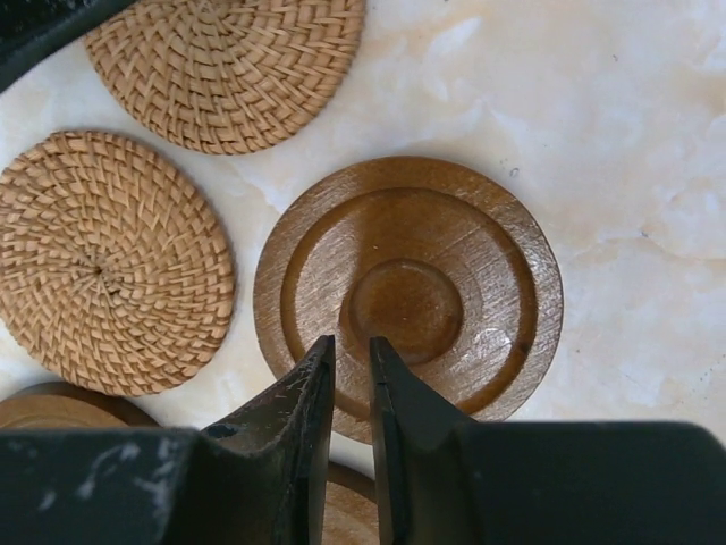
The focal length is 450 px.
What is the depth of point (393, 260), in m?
0.157
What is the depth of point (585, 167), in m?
0.147
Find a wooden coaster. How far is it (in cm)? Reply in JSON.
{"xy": [53, 403], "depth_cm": 18.7}
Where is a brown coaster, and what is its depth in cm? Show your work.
Pixel: (410, 250)
Endpoints: (256, 321), (557, 268)
Size in the image = √((557 − 256)² + (321 − 268)²) = 306 px
True size ≈ 11.0 cm
Distance from the camera = focal length × true size / size in the image = 450 × 11.0 / 306 = 16.2 cm
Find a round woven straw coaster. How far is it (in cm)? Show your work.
Pixel: (117, 278)
Endpoints: (117, 136), (117, 394)
Size in the image = 394 − 136 = 258 px
True size ≈ 10.6 cm
Distance from the camera = focal length × true size / size in the image = 450 × 10.6 / 258 = 18.5 cm
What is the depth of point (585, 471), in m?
0.032
